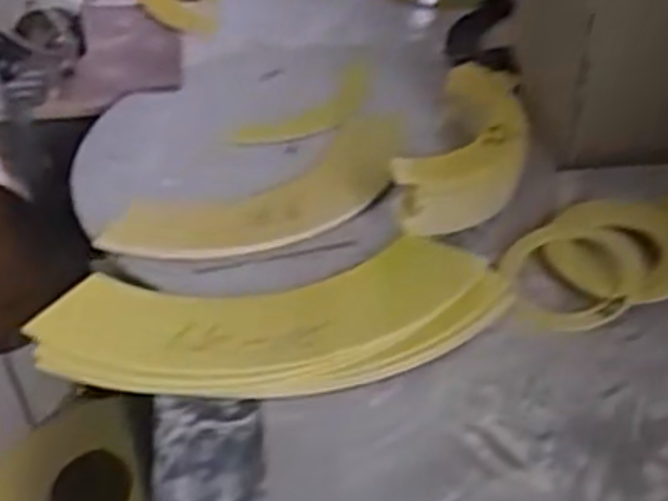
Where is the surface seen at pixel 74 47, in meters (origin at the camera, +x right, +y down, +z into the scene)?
(-0.272, -0.213, 0.993)

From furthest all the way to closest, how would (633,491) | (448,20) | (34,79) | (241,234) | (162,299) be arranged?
(448,20)
(34,79)
(241,234)
(162,299)
(633,491)

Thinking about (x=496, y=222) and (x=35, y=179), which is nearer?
(x=496, y=222)

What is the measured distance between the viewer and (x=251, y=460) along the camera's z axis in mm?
632

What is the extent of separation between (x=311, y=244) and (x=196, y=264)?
98 mm

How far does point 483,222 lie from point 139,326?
12.05 inches

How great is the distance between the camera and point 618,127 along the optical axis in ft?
2.88

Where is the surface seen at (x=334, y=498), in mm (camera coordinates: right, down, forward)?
(1, 157, 603)

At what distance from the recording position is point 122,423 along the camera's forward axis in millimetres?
1108

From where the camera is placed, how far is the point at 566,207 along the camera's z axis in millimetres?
856

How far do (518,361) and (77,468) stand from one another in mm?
573

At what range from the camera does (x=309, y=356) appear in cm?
68.1

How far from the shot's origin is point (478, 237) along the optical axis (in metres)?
0.81

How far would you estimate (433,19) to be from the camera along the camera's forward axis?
1228 millimetres

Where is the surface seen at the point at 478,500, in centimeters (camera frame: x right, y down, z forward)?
(9.2, 15.9, 60.6)

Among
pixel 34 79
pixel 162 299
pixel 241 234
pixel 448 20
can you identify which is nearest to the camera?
pixel 162 299

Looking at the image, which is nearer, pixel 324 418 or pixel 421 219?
pixel 324 418

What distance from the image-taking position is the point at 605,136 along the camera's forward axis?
2.893ft

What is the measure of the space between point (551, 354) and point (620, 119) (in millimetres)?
275

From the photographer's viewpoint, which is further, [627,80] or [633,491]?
[627,80]

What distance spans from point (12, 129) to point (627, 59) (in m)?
0.62

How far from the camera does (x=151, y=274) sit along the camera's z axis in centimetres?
77.7

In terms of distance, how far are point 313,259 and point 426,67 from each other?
0.41 meters
